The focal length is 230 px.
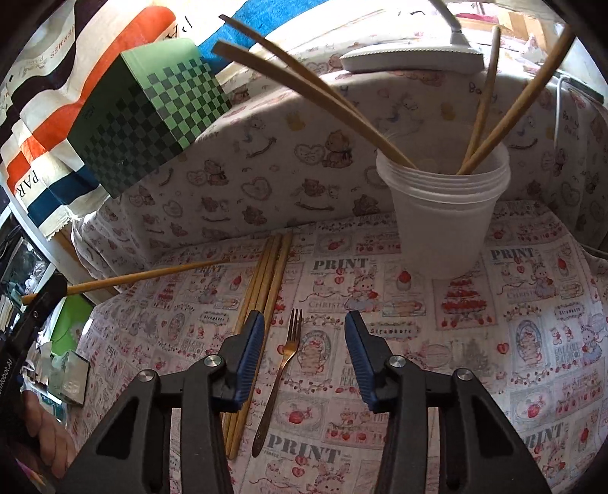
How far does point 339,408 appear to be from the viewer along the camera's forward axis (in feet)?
0.446

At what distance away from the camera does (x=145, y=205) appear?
0.938 feet

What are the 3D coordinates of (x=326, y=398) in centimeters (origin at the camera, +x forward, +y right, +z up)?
(14.4, 1.6, -10.2)

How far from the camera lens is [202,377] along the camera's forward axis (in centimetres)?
6.6

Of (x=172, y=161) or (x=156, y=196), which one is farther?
(x=156, y=196)

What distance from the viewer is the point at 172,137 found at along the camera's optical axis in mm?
176

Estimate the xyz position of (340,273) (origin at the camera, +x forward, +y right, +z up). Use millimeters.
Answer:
(215, 34, -16)

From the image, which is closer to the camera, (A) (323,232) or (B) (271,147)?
(B) (271,147)

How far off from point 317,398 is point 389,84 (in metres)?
0.244

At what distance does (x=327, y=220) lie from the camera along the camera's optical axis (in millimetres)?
265

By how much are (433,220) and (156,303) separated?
0.349 m

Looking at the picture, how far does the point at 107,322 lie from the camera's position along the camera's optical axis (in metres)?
0.325

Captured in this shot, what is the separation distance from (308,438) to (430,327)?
0.395 feet

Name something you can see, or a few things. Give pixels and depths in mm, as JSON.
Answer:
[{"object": "translucent plastic cup", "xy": [442, 212], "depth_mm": 117}, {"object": "printed tablecloth", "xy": [494, 342], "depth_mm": 119}, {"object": "gold metal fork", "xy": [283, 365], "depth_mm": 172}]

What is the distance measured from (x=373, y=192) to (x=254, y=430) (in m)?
0.242

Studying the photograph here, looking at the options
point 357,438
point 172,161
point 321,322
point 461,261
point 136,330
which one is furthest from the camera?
point 136,330

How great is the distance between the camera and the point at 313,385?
15.4 cm

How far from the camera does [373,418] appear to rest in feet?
0.403
